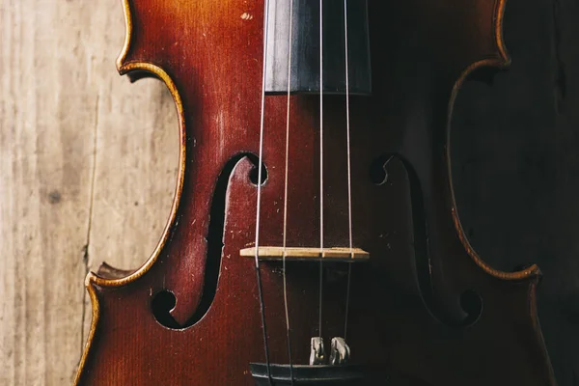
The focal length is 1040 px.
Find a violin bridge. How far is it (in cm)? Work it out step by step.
Location: (307, 254)
Endpoints: (240, 253), (369, 255)
Size in pixels = sqrt((369 - 240)^2 + (255 - 253)^2) = 129 px
Actual size: about 4.5 cm
Depth = focal length * actual size / size in pixels = 1040 * 4.5 / 129 = 36.3 cm
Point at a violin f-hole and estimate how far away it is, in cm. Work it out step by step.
Location: (214, 249)
Endpoints: (172, 328), (251, 154)
Size in pixels = sqrt((251 - 172)^2 + (328 - 154)^2) = 191 px
Actual size: about 7.0 cm
Depth = focal length * actual size / size in pixels = 1040 * 7.0 / 191 = 38.1 cm
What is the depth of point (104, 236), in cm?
49.4
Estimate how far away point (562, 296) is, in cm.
48.2
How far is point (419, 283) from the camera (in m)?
0.385
